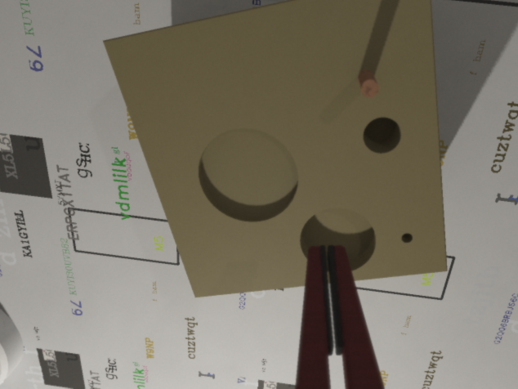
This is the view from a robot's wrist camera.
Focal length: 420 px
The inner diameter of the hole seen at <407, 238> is 0.5 centimetres.
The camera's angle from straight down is 27°.
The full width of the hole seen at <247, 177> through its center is 4.2 centimetres.
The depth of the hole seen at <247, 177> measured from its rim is 0.4 centimetres.
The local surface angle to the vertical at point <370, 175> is 90°.
